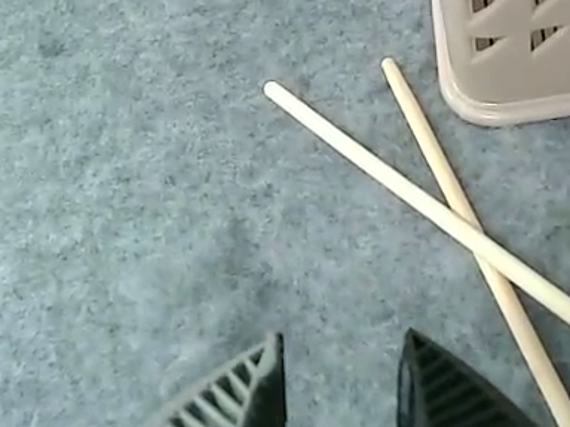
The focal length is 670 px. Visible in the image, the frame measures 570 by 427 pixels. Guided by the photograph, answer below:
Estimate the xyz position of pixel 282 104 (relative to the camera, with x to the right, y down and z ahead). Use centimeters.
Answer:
(-0.1, -3.7, 22.8)

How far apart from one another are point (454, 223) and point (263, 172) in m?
0.067

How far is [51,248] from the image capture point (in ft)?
0.767

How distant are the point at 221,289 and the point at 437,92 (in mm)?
92

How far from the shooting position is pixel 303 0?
0.249 metres

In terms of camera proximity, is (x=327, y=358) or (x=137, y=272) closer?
(x=327, y=358)

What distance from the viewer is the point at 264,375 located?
11.0 centimetres

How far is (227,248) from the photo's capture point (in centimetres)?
21.1

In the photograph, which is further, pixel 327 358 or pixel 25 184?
pixel 25 184

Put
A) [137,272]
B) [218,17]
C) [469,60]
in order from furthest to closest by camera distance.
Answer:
1. [218,17]
2. [137,272]
3. [469,60]

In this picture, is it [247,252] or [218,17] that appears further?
[218,17]

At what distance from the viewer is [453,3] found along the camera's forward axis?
165 millimetres

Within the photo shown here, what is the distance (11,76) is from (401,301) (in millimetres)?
188

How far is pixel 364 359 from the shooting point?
17.9cm

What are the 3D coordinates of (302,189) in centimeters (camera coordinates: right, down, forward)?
(0.5, -0.8, 21.2)

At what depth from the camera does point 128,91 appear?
0.257 metres

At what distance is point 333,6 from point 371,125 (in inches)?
2.17

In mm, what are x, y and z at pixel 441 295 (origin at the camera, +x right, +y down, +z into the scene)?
(43, 23, 180)

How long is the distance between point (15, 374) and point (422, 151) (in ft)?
0.469

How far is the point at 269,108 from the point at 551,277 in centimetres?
11.0

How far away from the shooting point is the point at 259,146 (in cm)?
22.5

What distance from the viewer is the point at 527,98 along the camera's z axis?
0.632 feet

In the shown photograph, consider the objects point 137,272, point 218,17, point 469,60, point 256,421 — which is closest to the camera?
point 256,421
